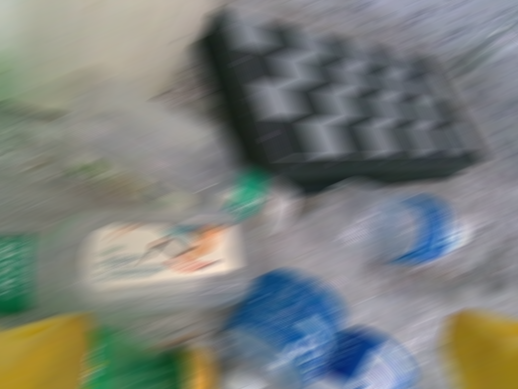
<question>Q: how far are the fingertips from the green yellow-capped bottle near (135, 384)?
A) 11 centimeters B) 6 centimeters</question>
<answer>A</answer>
